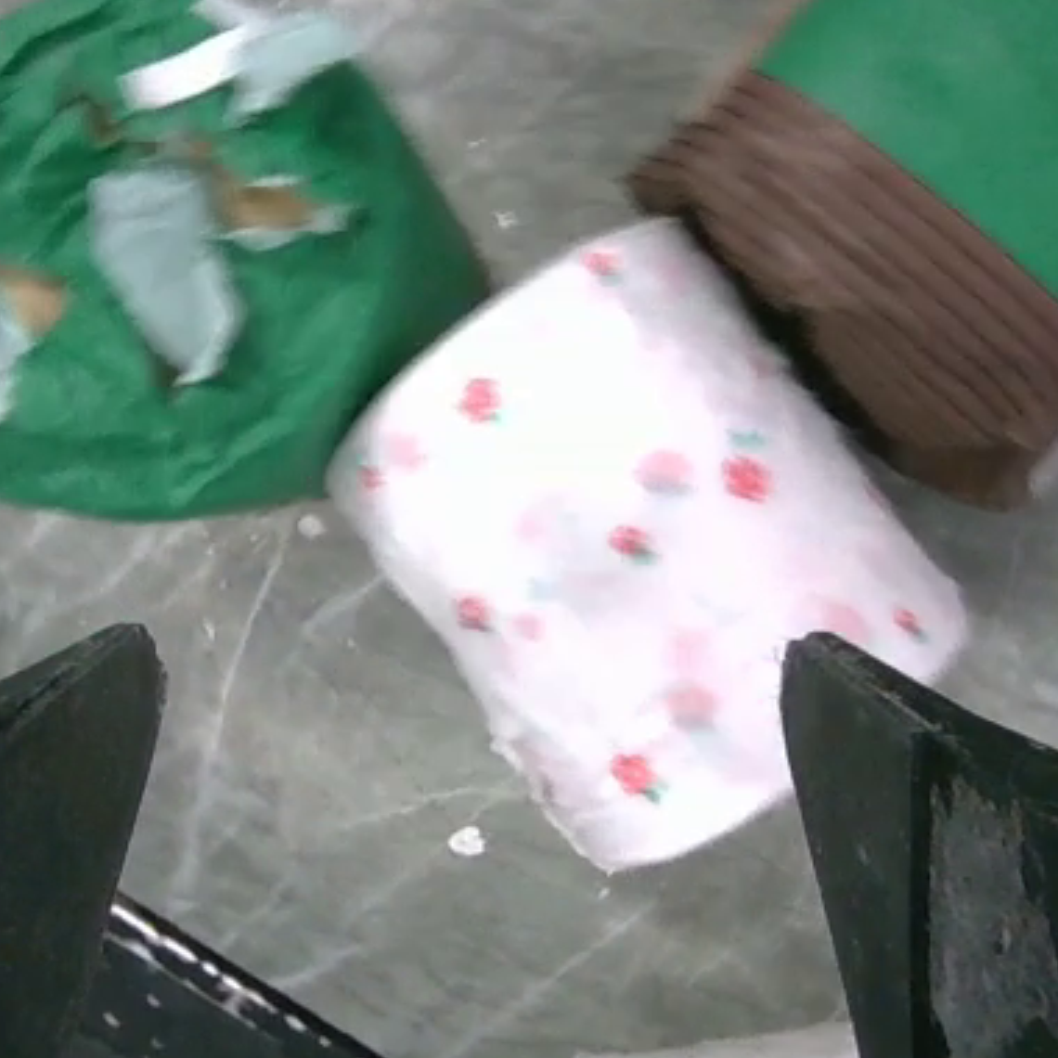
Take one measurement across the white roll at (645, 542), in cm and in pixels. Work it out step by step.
Physical span ≈ 9.7 cm
Opposite edges: (466, 678), (820, 412)
Span in the image = √((820 - 466)² + (678 - 412)²) = 443 px
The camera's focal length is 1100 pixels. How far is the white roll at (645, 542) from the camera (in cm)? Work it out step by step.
Distance from the camera = focal length × physical span / span in the image = 1100 × 9.7 / 443 = 24.1 cm
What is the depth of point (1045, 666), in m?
0.303
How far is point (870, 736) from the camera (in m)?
0.111
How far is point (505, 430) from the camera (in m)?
0.222
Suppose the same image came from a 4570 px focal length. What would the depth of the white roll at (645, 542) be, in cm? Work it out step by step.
Distance from the camera = focal length × physical span / span in the image = 4570 × 9.7 / 443 = 100.1 cm
